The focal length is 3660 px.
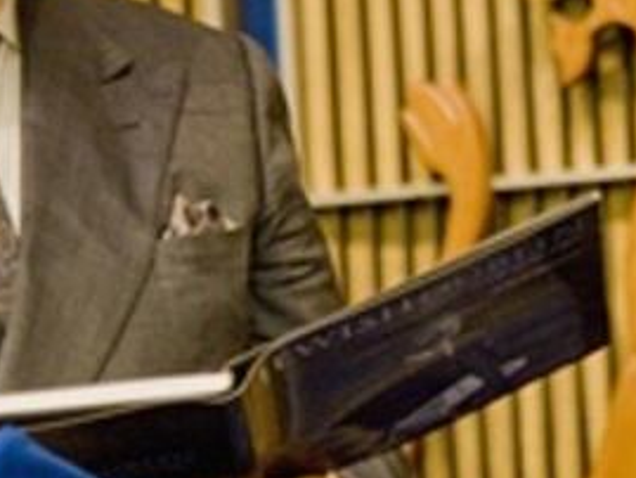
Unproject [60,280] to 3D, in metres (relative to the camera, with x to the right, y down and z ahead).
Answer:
(-0.22, 0.03, 3.13)

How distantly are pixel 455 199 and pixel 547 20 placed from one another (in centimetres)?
26

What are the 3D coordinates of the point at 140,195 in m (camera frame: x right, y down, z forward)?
(-0.16, -0.04, 3.25)

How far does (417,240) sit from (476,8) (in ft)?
1.04

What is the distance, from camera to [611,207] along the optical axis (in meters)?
4.72

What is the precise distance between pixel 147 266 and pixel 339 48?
5.63 feet

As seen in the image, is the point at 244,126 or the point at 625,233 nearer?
the point at 244,126

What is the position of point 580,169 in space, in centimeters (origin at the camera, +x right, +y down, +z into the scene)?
(34, -9, 473)

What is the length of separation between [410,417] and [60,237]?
42 cm

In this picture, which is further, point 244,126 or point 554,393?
point 554,393

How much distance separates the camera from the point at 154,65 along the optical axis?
10.9ft

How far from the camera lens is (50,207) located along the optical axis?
3.17m

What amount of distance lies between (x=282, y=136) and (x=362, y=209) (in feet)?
5.01

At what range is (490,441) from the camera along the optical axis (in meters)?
4.80

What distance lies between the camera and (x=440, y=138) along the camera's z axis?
15.7ft

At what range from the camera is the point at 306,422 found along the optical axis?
2775mm

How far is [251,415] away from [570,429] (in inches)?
82.9

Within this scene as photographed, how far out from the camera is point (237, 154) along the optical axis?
3282 millimetres

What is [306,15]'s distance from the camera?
16.0ft

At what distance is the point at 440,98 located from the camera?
4.78 meters
